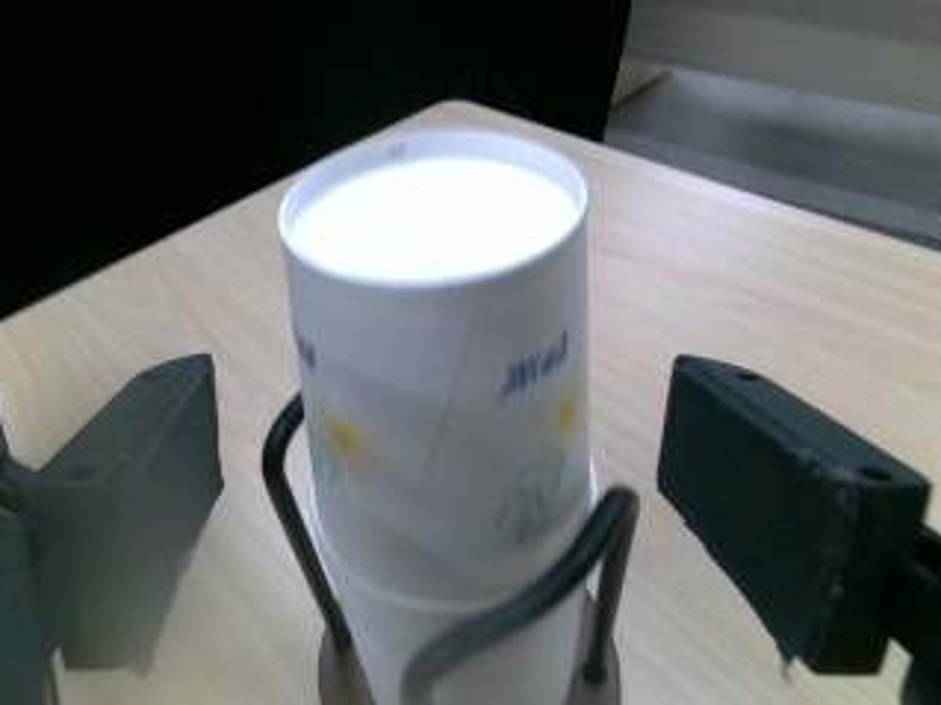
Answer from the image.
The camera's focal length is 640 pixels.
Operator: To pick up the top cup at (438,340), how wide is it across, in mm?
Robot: In reality, the top cup at (438,340) is 54 mm wide.
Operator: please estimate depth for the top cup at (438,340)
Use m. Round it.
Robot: The distance between the lens and the top cup at (438,340) is 0.10 m.
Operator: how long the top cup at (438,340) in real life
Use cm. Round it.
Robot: The object referred to as the top cup at (438,340) is roughly 10 cm long.
